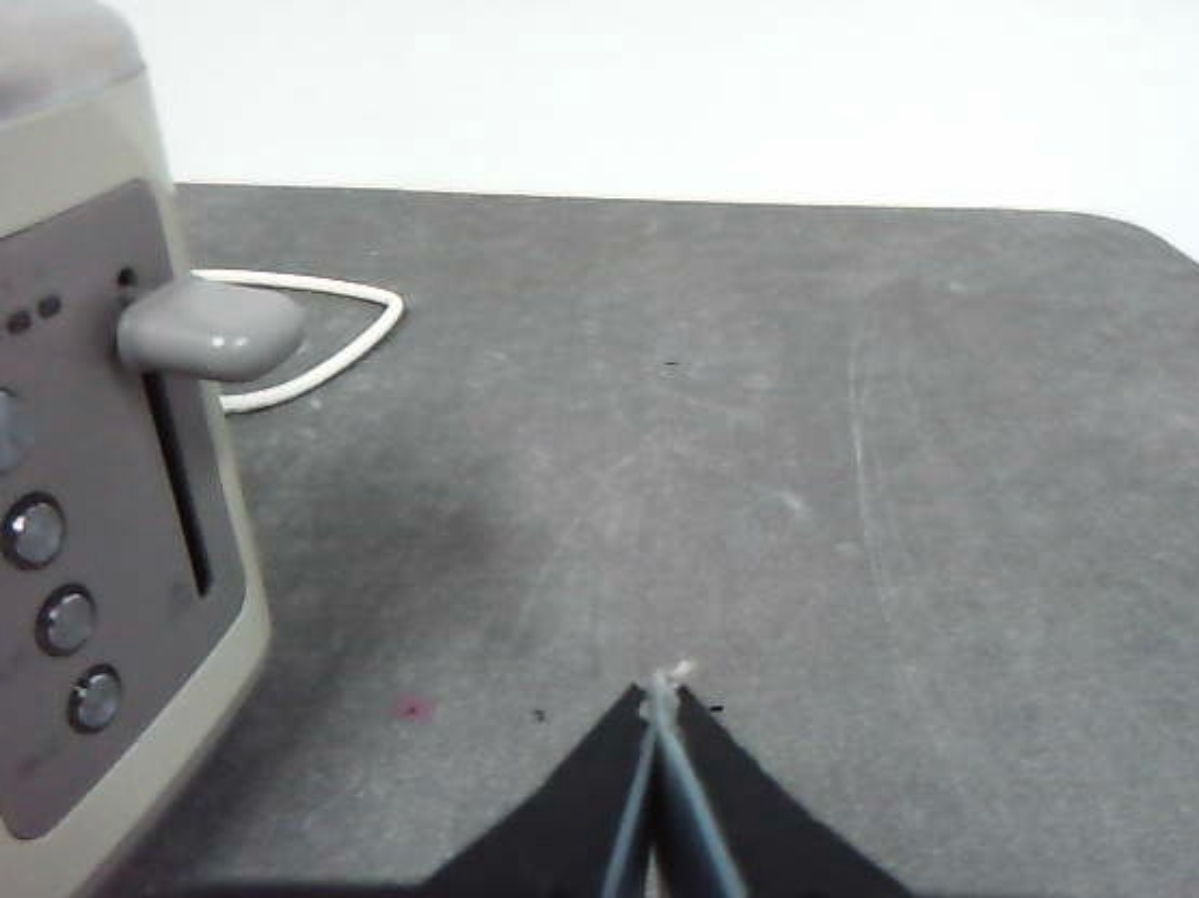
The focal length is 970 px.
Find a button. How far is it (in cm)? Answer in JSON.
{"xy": [35, 532], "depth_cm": 17.8}
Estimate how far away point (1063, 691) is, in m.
0.31
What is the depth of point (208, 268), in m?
0.57
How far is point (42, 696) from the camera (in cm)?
18.6
